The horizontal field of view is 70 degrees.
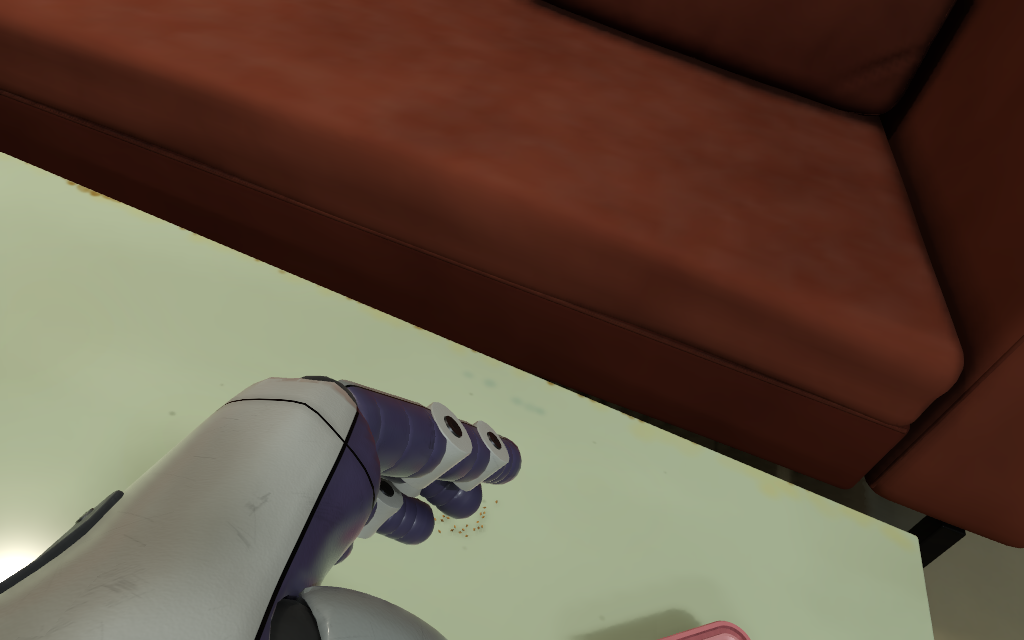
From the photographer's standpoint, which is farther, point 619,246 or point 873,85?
point 873,85

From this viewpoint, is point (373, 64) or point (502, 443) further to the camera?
point (373, 64)

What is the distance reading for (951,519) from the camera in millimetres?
915

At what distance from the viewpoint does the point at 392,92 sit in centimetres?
87.0

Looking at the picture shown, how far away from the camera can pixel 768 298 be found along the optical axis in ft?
2.577

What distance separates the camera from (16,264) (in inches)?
22.27

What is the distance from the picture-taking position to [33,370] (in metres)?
0.503

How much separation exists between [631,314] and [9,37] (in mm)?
756

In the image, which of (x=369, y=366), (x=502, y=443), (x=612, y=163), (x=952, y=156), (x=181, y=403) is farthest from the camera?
(x=952, y=156)

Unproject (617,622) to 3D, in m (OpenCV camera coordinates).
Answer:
(0.069, 0.199, 0.482)

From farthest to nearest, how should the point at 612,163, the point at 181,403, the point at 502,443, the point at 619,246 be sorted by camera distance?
the point at 612,163 > the point at 619,246 > the point at 181,403 > the point at 502,443

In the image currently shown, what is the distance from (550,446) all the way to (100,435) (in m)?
0.315

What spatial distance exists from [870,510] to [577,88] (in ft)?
2.530

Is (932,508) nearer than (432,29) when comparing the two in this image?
Yes

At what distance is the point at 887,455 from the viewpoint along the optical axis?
90.4cm

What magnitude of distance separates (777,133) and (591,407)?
0.675 m

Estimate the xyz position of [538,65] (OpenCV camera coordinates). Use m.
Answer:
(0.038, -0.363, 1.046)

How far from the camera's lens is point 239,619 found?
0.272 feet

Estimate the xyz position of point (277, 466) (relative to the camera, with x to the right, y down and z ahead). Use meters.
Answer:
(-0.034, 0.021, 0.108)

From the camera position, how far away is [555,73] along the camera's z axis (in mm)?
1042

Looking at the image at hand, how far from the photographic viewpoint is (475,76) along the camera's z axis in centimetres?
96.2

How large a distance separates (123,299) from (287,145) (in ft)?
0.993

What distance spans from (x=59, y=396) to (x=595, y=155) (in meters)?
0.623
